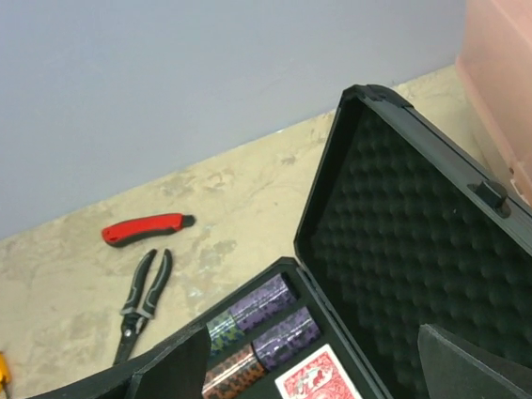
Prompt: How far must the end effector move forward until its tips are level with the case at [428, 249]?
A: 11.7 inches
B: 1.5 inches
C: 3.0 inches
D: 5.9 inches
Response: D

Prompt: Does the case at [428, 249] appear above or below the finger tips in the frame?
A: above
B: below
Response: A

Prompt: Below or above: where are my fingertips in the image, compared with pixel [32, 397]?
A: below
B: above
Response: B

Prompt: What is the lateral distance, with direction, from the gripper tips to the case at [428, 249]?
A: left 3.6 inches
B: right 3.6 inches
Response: B

